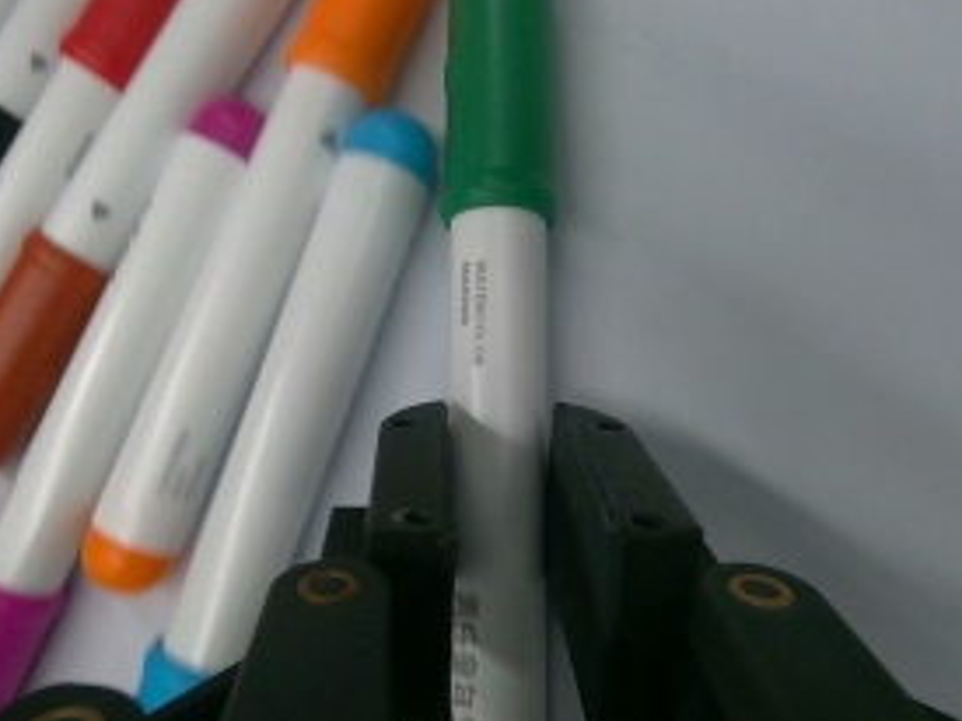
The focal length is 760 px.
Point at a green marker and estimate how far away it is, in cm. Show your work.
Pixel: (498, 155)
Opposite edges: (452, 408), (546, 410)
Span in pixels = sqrt((546 - 452)^2 + (410 - 408)^2) = 94 px
True span ≈ 1.2 cm
Distance = focal length * true span / span in pixels = 760 * 1.2 / 94 = 9.7 cm
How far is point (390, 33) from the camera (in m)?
0.12
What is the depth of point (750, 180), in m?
0.11
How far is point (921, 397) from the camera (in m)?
0.10
